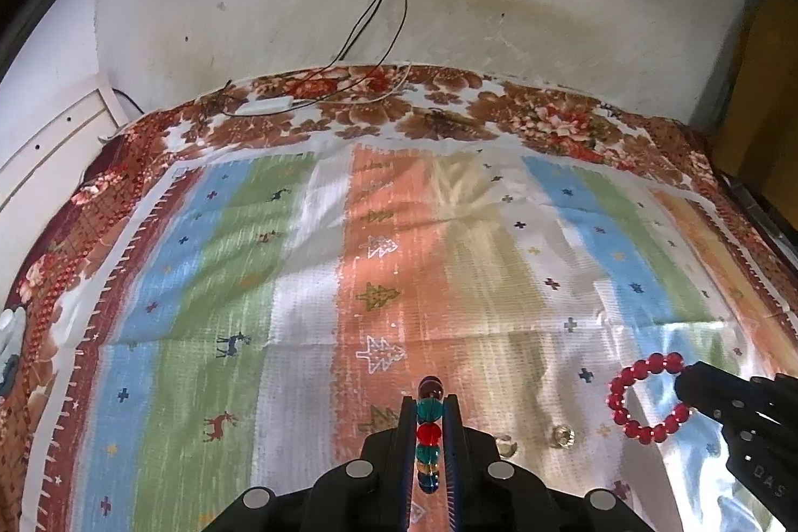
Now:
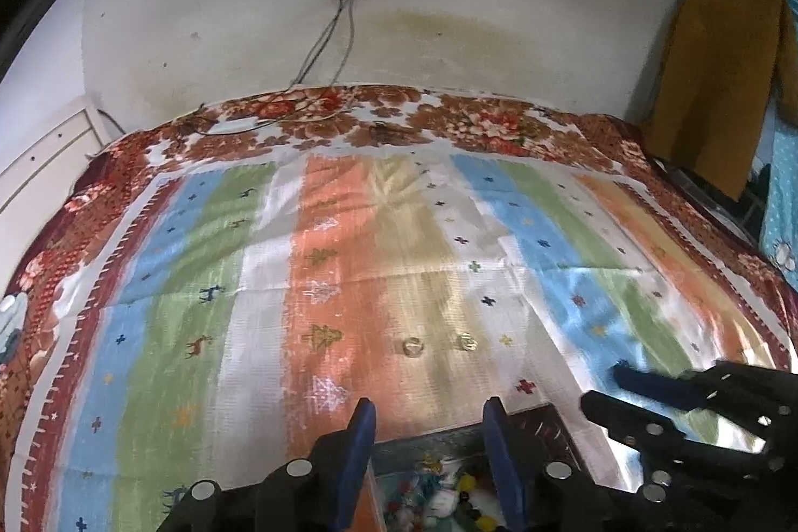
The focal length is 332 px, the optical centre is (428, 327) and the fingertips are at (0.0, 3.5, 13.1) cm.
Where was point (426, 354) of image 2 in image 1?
[518, 455]
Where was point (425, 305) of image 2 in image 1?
[515, 383]
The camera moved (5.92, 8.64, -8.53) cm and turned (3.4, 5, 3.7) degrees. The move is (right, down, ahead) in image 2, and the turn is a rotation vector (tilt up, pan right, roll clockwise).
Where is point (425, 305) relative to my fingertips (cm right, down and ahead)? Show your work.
In image 1: (515, 383)
Lens distortion: small
Without the rotation = (515, 383) rotated by (-3.4, -5, -3.7) degrees = (489, 397)
Parallax in y = 397 - 305 = 92 px
Pixels from centre = 397 - 327 = 70 px
Depth = (focal length · move down - pixels from centre · move ahead) / parallax = (332 · 8.64 - 70 · (-8.53)) / 92 = (2868.48 - (-597.1)) / 92 = 3465.58 / 92 = 37.7 cm
Right of the camera = (x - centre x) · depth / focal length = (425 - 428) · 37.7 / 332 = -0.3 cm
Down from the camera = (y - centre y) · depth / focal length = (305 - 327) · 37.7 / 332 = -2.5 cm
Offset = (right, down, depth) - fingertips = (-0.3, -2.5, 37.7) - (0.0, 3.5, 13.1) = (-0.3, -6.0, 24.6) cm
Would closing now pinch that exact spot? no
